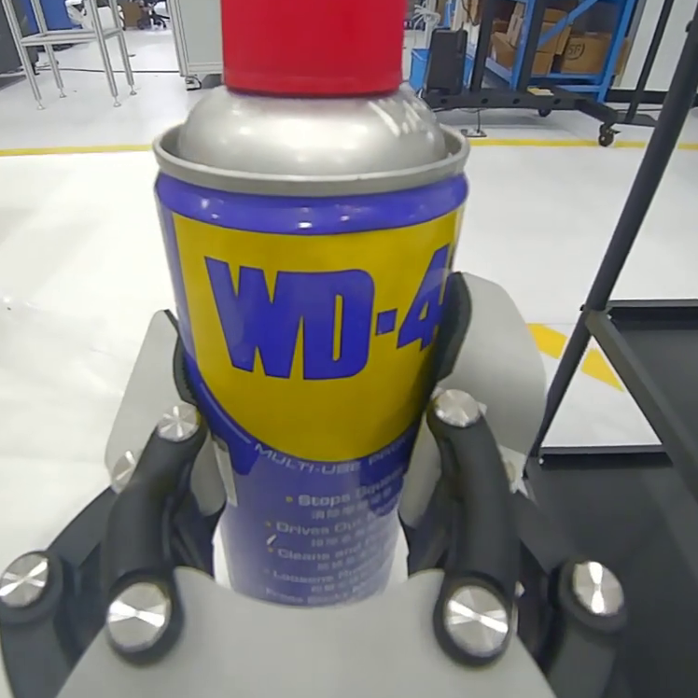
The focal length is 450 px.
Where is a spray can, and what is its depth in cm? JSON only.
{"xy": [310, 190], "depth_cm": 7.0}
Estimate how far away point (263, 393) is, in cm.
8.6
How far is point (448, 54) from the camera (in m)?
2.318
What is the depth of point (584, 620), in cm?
6.2
